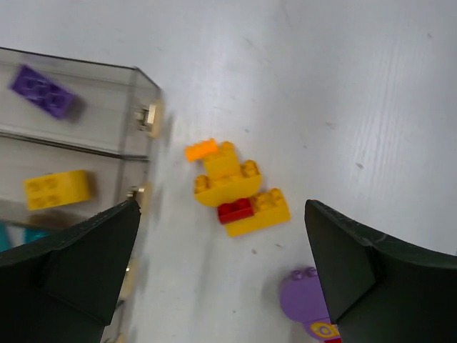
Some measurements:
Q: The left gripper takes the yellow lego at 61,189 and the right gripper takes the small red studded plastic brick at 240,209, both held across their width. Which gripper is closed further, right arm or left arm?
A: right arm
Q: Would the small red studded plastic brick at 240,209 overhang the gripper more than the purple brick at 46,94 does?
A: no
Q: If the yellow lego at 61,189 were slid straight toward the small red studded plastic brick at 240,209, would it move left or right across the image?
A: right
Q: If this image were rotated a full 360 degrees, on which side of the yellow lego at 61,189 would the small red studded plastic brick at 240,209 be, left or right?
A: right
